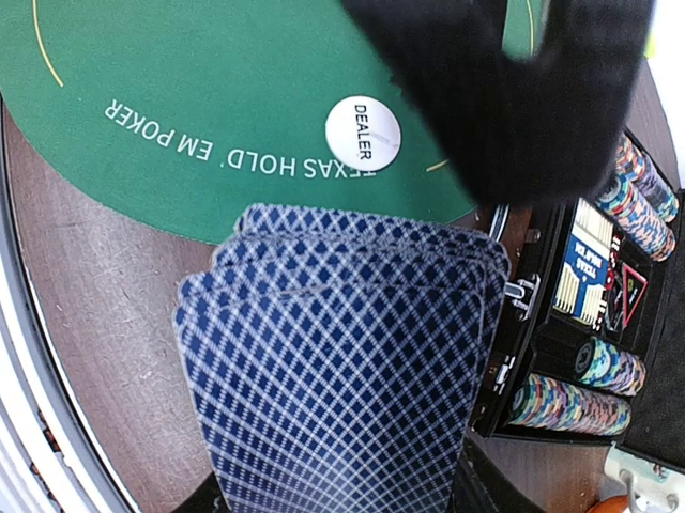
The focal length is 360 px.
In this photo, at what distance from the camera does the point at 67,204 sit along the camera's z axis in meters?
0.162

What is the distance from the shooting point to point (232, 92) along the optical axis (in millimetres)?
187

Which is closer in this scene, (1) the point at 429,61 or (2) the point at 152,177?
(1) the point at 429,61

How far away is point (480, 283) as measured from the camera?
7.3cm

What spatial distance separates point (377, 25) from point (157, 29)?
0.216 m

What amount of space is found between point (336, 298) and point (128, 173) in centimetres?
16.5

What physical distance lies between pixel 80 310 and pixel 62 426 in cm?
7.9

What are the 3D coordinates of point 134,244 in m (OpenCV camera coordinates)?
(-0.116, -0.005, 0.175)

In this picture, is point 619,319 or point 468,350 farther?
point 619,319

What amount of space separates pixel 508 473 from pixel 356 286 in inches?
11.98

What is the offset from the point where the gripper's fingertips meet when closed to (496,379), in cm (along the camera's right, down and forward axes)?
(9.6, 2.8, 12.4)

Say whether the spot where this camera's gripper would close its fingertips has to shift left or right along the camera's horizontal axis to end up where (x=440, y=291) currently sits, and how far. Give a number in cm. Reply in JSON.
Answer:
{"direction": "right", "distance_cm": 1.7}

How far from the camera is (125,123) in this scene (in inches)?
6.67

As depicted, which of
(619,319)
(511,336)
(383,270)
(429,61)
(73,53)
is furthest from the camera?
(619,319)

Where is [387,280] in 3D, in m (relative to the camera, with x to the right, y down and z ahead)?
(0.008, 0.005, 0.072)

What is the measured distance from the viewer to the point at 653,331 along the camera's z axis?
27.0cm

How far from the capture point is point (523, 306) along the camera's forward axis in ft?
0.729

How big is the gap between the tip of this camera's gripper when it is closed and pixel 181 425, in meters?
0.142

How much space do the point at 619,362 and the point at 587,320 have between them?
0.192ft

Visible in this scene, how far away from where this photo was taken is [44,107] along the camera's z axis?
0.497 feet

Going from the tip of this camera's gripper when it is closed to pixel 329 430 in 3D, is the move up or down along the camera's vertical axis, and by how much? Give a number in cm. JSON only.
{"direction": "up", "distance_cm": 1.9}

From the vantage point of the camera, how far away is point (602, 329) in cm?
26.2

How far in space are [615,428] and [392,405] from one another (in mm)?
325

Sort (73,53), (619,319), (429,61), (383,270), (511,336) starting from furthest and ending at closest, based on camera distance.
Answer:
(619,319), (511,336), (73,53), (383,270), (429,61)

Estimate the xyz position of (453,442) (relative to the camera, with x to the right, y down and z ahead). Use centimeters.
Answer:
(2.4, 4.4, 7.4)

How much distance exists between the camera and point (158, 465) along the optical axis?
177mm

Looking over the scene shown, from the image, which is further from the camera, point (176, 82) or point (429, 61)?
point (176, 82)
